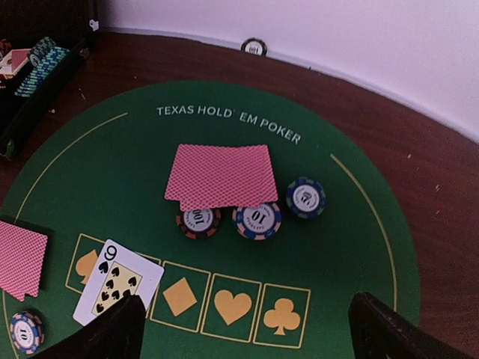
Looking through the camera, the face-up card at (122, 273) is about 19.9 cm away.
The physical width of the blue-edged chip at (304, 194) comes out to 4.0 cm.
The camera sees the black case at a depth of 28.1 cm.
